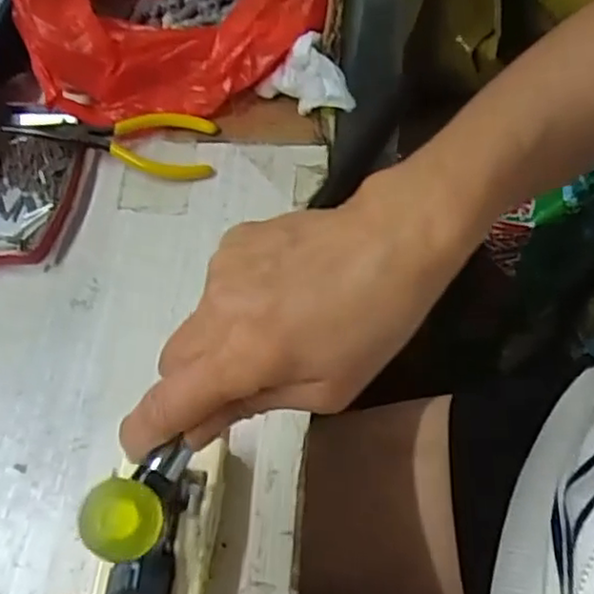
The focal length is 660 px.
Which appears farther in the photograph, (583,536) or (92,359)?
(92,359)

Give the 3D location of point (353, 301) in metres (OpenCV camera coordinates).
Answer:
(0.019, 0.001, 0.223)

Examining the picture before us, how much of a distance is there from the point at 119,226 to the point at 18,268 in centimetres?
6.2

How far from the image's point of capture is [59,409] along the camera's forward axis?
0.34m

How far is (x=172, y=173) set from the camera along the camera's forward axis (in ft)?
1.36

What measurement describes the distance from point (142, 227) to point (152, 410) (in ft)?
0.65

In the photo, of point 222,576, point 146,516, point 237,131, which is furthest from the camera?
point 237,131

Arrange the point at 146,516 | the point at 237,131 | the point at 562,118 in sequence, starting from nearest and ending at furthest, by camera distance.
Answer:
1. the point at 146,516
2. the point at 562,118
3. the point at 237,131

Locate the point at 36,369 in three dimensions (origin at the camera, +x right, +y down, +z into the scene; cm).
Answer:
(-13.8, 3.8, 35.6)

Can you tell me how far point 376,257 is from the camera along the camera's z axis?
8.99 inches

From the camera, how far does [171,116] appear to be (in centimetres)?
43.2

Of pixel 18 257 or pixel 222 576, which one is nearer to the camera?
pixel 222 576

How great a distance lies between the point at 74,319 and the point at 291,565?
6.85 inches

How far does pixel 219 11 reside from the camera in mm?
478

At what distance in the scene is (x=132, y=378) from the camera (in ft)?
1.16

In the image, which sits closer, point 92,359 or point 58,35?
point 92,359

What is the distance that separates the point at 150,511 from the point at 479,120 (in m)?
0.20

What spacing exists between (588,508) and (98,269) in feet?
0.92

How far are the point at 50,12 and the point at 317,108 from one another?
0.18 metres

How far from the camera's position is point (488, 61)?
20.79 inches

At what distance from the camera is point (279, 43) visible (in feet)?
1.38

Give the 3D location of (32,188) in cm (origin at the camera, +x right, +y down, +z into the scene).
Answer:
(-16.7, -6.9, 41.5)

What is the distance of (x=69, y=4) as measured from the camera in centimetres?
41.1
